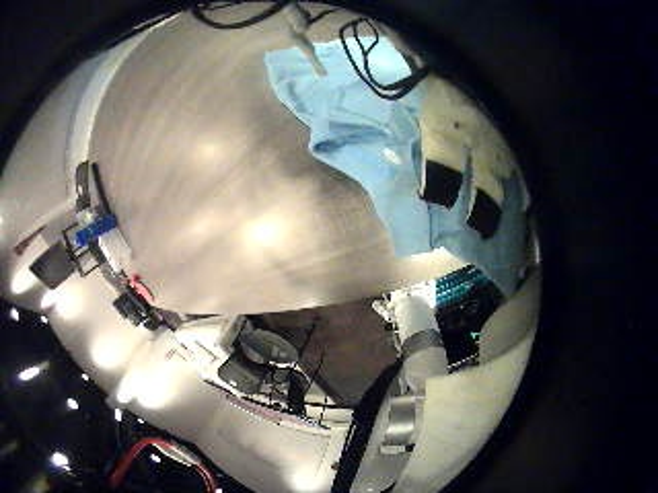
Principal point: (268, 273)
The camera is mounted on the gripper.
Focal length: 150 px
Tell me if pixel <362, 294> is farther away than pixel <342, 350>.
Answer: No
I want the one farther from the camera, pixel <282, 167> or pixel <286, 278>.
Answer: Pixel <286, 278>
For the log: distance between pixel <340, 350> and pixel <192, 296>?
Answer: About 179.4 centimeters
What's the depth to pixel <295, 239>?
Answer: About 25.5 centimeters
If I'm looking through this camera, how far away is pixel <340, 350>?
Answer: About 162.9 centimeters
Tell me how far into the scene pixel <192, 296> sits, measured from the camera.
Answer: About 54.5 centimeters
